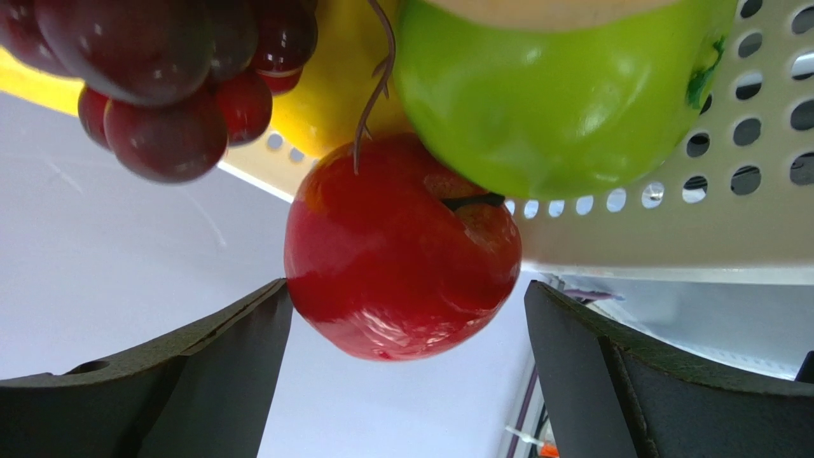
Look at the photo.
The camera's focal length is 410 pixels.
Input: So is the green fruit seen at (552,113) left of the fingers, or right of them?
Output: right
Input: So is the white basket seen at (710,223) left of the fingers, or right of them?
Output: right
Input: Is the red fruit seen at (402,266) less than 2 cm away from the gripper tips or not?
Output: no
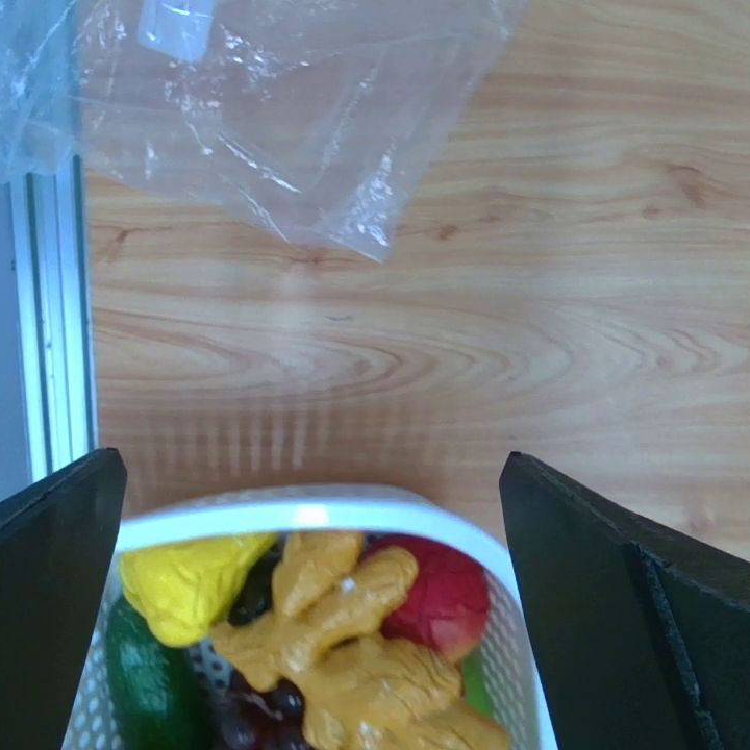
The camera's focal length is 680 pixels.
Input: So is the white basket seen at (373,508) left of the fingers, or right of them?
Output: right
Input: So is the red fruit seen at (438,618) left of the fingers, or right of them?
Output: right
